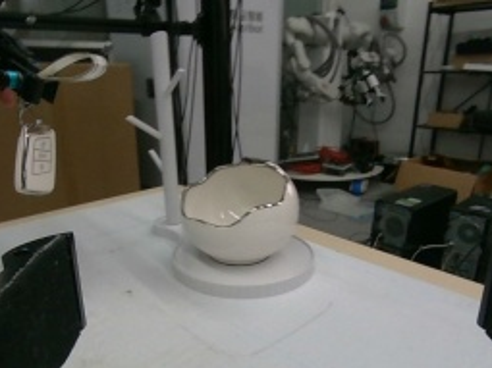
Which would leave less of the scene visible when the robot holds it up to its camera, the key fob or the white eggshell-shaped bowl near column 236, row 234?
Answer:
the white eggshell-shaped bowl
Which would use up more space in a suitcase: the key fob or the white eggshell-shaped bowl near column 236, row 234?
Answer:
the white eggshell-shaped bowl
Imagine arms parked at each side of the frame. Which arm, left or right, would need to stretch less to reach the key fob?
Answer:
left
